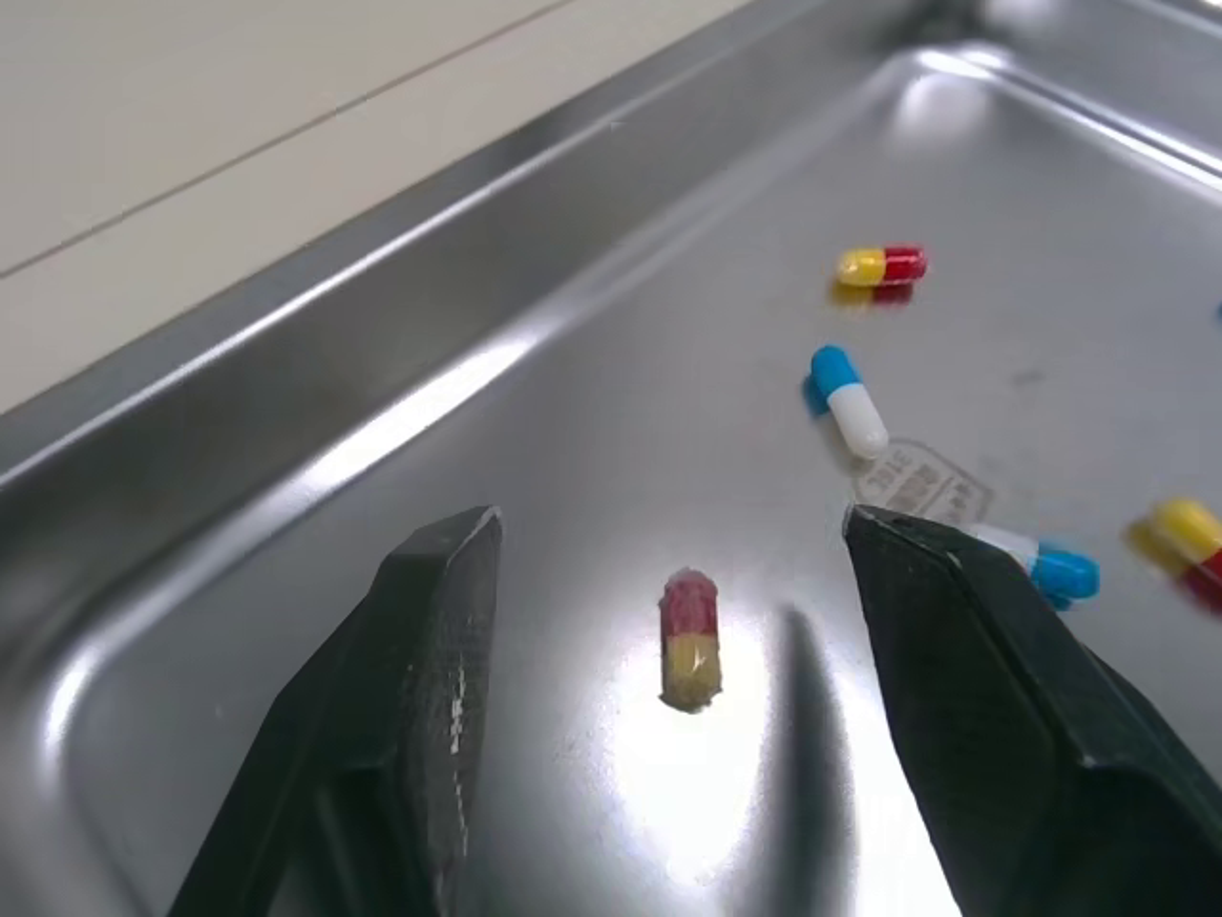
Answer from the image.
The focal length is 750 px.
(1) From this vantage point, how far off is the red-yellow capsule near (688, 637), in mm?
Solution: 113 mm.
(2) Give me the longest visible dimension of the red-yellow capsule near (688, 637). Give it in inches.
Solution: 0.9 in.
